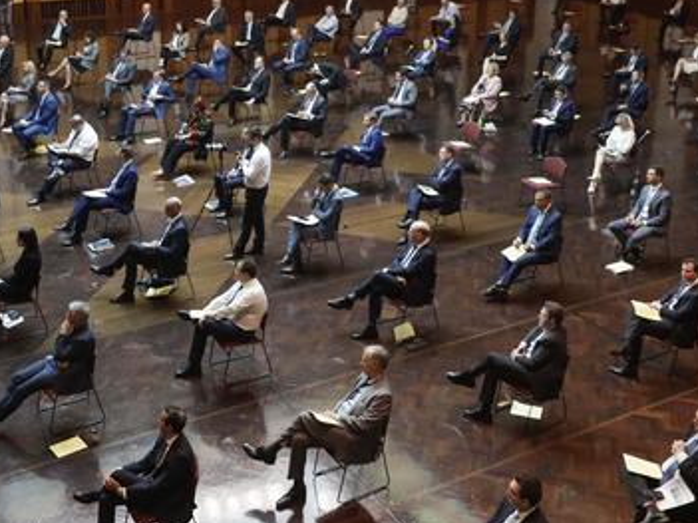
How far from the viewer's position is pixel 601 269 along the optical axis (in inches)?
527

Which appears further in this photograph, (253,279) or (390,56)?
(390,56)

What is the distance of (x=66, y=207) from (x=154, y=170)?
75.7 inches

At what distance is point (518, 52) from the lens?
83.6 ft

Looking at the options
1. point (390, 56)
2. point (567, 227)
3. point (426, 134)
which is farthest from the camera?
point (390, 56)

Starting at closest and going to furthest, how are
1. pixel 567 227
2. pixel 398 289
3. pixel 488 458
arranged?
pixel 488 458, pixel 398 289, pixel 567 227

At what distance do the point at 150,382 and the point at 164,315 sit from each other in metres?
1.49

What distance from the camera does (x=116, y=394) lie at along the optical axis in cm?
1033

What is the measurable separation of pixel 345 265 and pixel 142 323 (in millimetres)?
2613

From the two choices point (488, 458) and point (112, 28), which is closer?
point (488, 458)

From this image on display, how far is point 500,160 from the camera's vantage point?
17570 millimetres

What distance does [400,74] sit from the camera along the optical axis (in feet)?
64.7

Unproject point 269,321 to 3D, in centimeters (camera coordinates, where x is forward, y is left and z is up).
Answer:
(1185, 81, -61)

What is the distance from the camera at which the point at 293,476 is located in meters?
8.68

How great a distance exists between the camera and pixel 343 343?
37.4 ft

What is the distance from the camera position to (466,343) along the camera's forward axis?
1144 cm

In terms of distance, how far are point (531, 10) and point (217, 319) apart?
22.7 m

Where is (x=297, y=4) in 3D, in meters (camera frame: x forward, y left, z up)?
(30.34, 1.33, 6.63)

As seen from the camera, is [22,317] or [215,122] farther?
[215,122]

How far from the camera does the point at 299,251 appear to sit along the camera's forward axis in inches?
513

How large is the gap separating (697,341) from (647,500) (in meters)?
3.13

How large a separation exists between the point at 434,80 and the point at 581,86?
2869 mm

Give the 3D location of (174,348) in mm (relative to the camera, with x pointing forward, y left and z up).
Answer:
(11202, 1674, -840)
